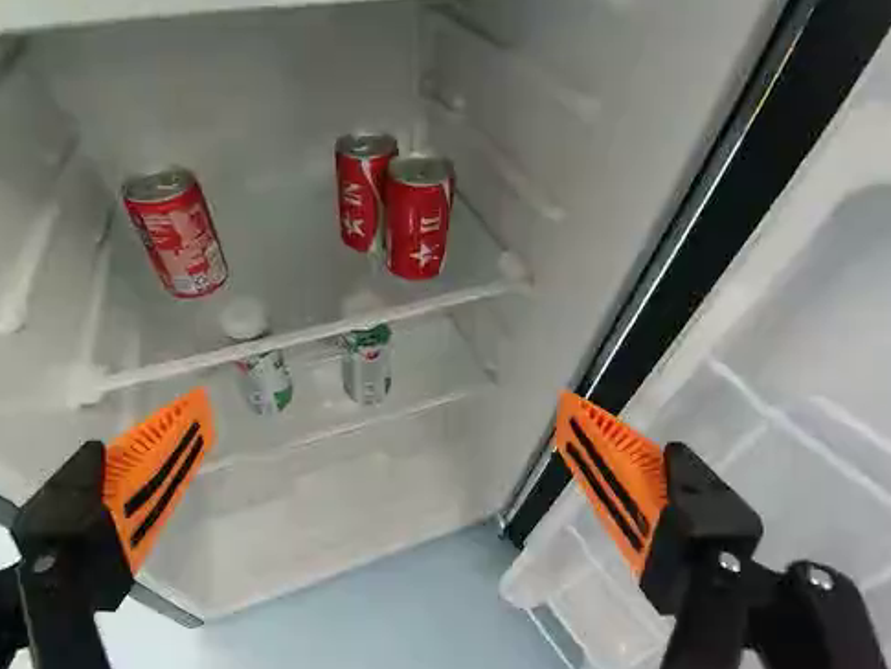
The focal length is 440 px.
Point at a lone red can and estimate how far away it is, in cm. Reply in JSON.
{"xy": [177, 234], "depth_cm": 34.9}
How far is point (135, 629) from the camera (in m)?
0.533
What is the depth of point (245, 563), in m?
0.582
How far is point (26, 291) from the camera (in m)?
0.297
